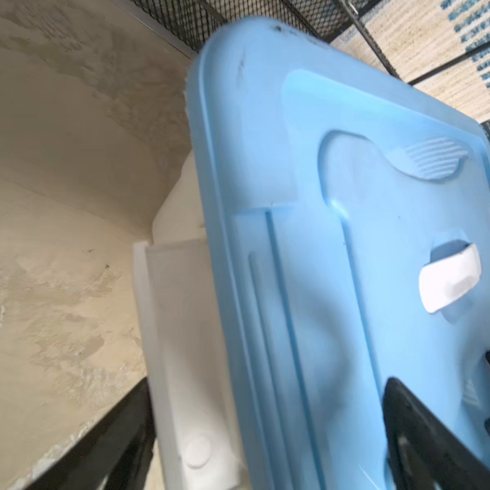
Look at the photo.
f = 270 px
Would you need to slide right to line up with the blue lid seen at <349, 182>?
Yes
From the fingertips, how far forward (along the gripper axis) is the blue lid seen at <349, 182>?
About 2.2 in, forward only.
